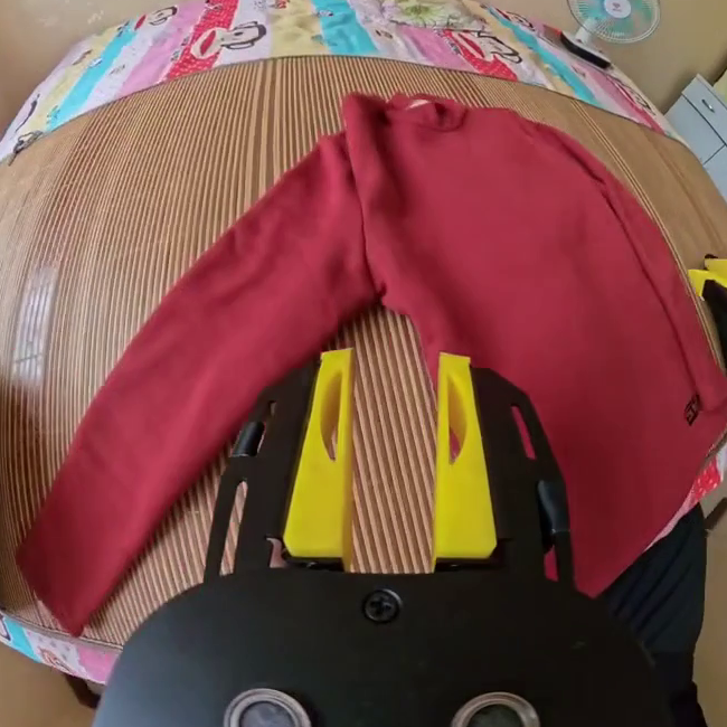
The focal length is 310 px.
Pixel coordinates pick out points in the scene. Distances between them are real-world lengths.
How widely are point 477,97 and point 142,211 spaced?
789 mm

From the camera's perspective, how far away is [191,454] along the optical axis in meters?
0.308

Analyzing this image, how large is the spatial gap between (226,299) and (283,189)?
0.585 feet

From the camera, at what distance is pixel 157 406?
32.7cm

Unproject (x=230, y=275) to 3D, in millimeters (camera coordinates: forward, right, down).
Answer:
(375, -170, -110)

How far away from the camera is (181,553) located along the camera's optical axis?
29.8 cm

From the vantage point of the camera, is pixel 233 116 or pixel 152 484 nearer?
pixel 152 484

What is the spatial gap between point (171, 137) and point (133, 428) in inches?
21.81

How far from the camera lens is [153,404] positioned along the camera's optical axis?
0.327 metres

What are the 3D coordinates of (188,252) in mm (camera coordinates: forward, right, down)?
(398, -253, -156)

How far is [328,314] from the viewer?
1.174 ft

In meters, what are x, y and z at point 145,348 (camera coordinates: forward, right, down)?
(0.343, -0.272, -0.018)

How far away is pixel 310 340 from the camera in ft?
1.148

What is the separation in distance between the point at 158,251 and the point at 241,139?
0.262 m

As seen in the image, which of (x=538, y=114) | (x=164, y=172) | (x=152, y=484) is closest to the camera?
(x=152, y=484)

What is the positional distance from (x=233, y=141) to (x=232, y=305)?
35.6 centimetres

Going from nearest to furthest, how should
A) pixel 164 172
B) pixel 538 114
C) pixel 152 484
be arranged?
pixel 152 484 < pixel 164 172 < pixel 538 114

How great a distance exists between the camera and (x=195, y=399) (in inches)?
12.90

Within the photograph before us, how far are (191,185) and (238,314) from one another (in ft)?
0.927

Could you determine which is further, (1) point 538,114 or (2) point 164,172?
(1) point 538,114

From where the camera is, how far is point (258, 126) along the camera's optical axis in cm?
48.0

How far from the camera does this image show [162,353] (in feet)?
1.124
